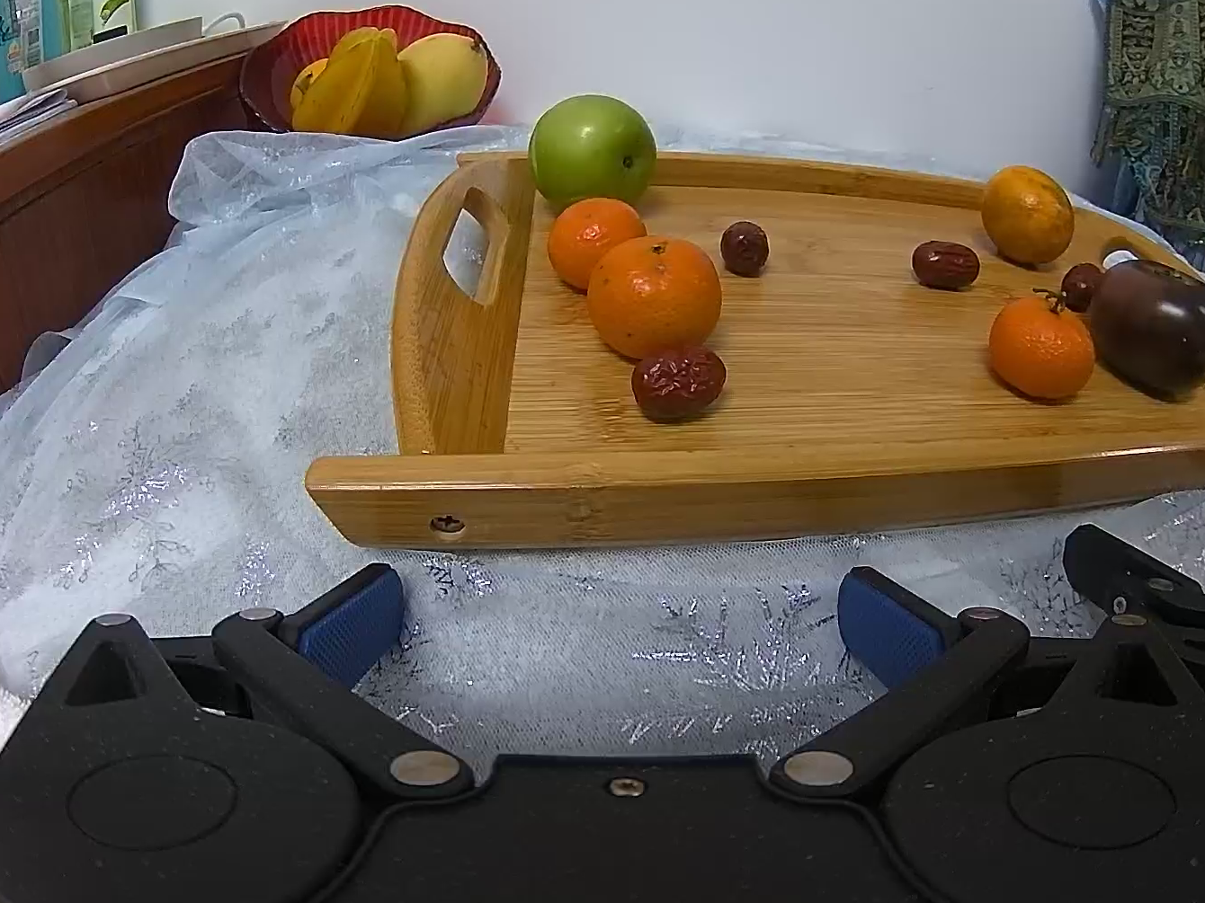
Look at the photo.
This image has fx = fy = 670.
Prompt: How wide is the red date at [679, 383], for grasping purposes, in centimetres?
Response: around 1.9 centimetres

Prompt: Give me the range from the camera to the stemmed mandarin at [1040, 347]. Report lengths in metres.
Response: around 0.193 metres

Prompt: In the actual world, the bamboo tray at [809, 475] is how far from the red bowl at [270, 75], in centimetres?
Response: around 54.1 centimetres

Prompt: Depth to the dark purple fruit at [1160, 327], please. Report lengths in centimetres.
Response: around 19.5 centimetres

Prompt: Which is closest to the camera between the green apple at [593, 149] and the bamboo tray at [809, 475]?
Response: the bamboo tray

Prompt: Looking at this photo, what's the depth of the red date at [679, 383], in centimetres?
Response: around 18.0 centimetres

